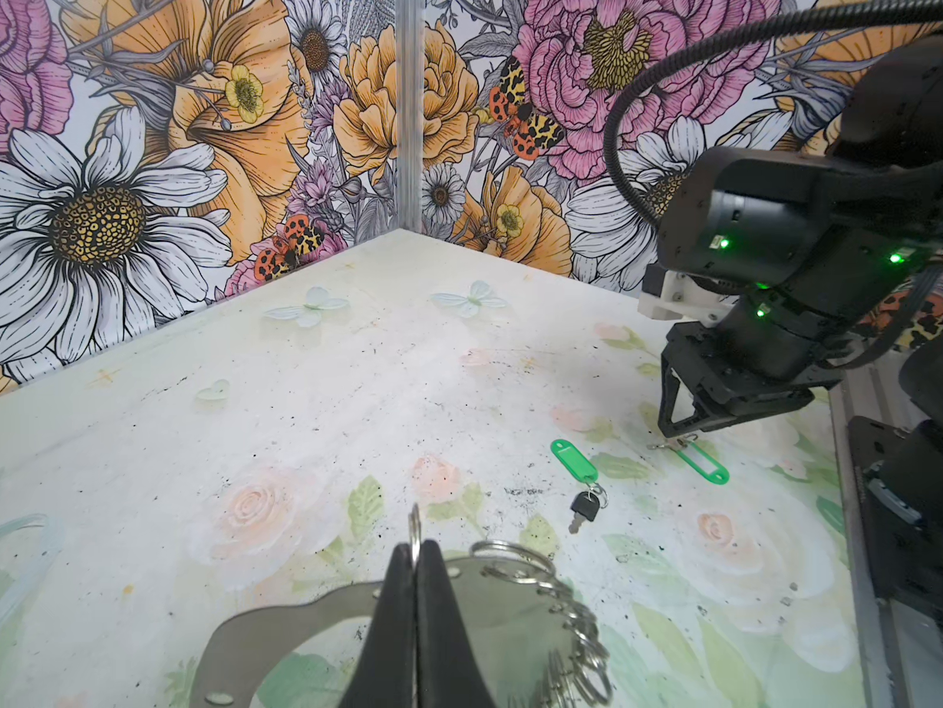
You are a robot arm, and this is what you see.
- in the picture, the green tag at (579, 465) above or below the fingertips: Above
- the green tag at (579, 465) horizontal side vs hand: Right
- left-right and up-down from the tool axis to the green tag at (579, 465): Right by 14.4 cm / down by 16.6 cm
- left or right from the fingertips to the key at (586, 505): Right
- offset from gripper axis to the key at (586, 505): Right by 13.6 cm / down by 16.9 cm
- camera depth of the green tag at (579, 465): 35.7 cm
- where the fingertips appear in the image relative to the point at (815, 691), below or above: Above
